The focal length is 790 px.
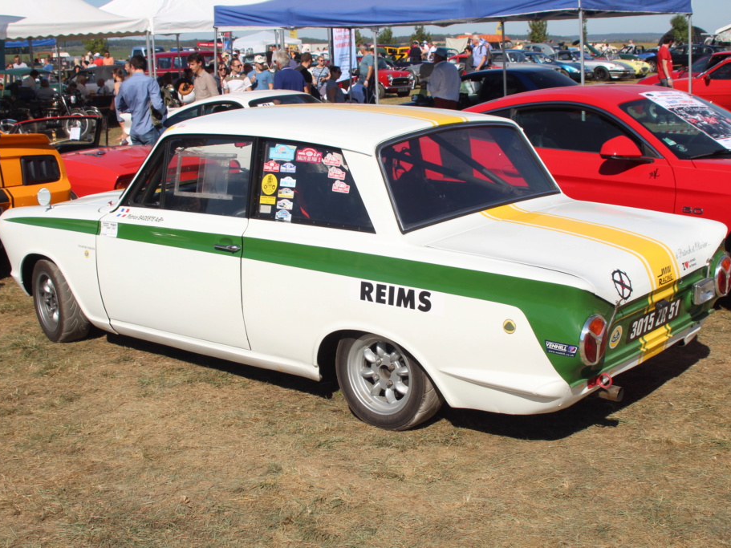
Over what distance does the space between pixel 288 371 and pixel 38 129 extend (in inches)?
251

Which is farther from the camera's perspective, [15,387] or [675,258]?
[15,387]

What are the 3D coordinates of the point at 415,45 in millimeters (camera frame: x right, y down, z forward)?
(2836, -13018, 44840)

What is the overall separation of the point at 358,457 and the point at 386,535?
0.69 metres

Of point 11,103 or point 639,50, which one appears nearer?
point 11,103

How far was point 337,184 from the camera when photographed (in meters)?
4.05

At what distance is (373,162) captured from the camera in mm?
3935

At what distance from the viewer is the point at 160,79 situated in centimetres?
2577

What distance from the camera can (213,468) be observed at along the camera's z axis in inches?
152

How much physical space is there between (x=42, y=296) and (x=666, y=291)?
168 inches

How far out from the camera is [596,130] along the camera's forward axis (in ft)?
20.7

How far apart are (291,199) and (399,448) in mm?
1411

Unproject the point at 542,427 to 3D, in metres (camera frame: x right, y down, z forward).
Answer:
(0.92, 0.80, 4.11)

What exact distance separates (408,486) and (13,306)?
182 inches

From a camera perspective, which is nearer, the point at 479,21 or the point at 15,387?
the point at 15,387

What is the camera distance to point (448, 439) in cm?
401

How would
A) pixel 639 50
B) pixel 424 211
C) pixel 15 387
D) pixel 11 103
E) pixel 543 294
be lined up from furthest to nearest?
pixel 639 50 > pixel 11 103 > pixel 15 387 > pixel 424 211 > pixel 543 294

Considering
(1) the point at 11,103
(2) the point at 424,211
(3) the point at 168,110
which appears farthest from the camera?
(1) the point at 11,103

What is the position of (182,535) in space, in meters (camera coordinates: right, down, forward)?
(-0.76, 1.09, 3.30)

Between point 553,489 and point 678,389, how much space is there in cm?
144

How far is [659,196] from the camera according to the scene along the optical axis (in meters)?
5.83

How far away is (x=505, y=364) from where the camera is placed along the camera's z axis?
3466 mm

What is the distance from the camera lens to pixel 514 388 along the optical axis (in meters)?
3.44
